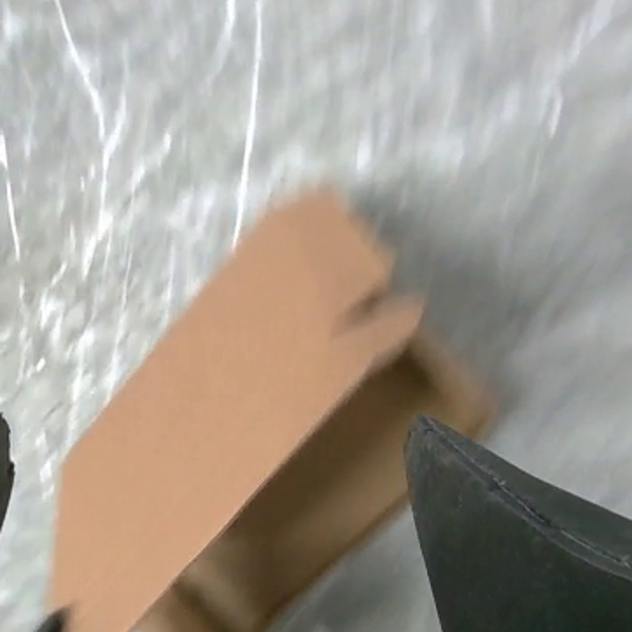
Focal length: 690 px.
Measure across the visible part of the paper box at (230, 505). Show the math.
Actual size ~ 13.3 cm
Opposite edges: (119, 391), (308, 585)
Size in pixels = sqrt((308 - 119)**2 + (585 - 391)**2) = 271 px
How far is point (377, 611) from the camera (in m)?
0.315
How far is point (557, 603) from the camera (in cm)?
8.0
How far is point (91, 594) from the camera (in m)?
0.268
